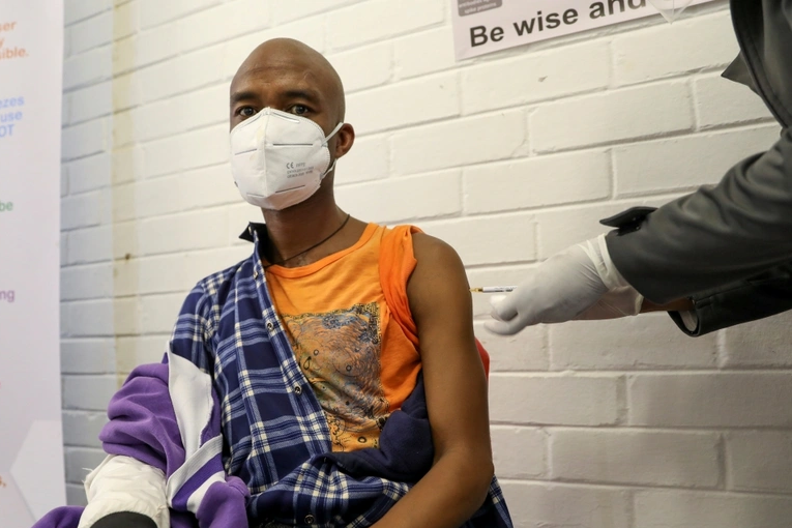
Which is closer: the orange sleeveless tank top near <353, 331>, the painted brick near <637, 457>? -> Going with the orange sleeveless tank top.
So how long's the painted brick near <637, 457> in millimeters? -> I'd put the painted brick near <637, 457> at 262 millimetres.
Width across the white n95 face mask near <279, 158>, please. Report lengths in millimeters. -> I'd say 136 millimetres.
Determine the physical width of the white latex glove near <567, 291>. Report lengths in millimeters. -> It measures about 86 millimetres.
